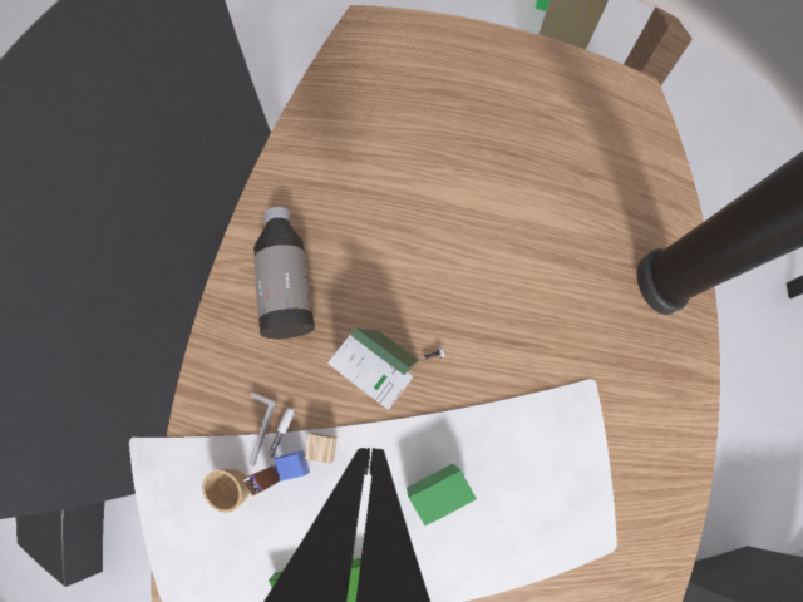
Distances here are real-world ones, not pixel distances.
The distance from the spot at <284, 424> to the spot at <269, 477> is 0.06 meters.
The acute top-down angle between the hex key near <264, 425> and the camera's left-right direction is 72°.
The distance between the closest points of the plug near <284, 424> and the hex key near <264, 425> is 0.01 meters.
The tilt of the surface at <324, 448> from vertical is 89°.
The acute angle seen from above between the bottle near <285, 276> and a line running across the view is 78°.
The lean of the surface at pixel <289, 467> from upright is 90°.
